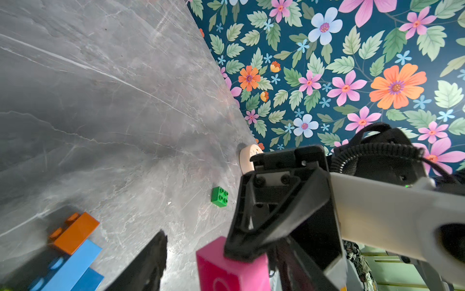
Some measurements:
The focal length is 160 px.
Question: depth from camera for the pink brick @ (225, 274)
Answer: 7.5 cm.

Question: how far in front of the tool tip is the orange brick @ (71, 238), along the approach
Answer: 4.0 cm.

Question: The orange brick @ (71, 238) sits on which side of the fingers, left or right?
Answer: Left.

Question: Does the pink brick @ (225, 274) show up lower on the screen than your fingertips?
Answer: Yes.

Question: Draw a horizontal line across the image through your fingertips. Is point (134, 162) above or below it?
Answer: Above.

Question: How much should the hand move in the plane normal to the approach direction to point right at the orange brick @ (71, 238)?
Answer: Left: 14.7 cm, then down: 5.6 cm.

